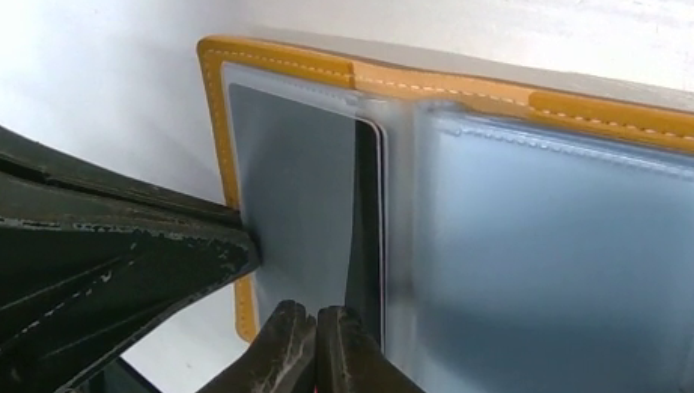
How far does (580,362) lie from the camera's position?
131 mm

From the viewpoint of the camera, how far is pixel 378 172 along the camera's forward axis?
15.7cm

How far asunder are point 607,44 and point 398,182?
5.5cm

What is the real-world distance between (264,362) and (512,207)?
6.2 centimetres

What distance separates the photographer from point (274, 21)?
0.176 metres

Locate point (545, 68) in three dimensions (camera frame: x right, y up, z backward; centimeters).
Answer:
(3.8, 2.5, -12.8)

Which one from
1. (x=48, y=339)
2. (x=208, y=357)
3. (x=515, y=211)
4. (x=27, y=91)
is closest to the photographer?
(x=515, y=211)

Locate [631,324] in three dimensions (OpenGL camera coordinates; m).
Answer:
(0.054, -0.024, -0.123)

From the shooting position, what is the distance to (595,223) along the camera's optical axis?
4.84 inches

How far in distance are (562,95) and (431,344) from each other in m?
0.068

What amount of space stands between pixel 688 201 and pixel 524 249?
33 millimetres

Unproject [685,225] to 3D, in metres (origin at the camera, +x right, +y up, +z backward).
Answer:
(0.058, -0.005, -0.113)

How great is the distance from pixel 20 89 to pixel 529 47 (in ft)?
0.865

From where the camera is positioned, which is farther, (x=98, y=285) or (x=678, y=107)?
(x=98, y=285)

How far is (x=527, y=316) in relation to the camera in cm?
13.7

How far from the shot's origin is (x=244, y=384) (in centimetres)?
9.2

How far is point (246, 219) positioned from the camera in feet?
0.657

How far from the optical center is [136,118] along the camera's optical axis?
9.47 inches

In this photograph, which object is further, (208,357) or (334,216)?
(208,357)

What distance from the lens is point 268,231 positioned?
194mm

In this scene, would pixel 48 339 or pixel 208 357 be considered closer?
pixel 48 339

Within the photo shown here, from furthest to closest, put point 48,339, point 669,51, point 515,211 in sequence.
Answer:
point 48,339 → point 515,211 → point 669,51
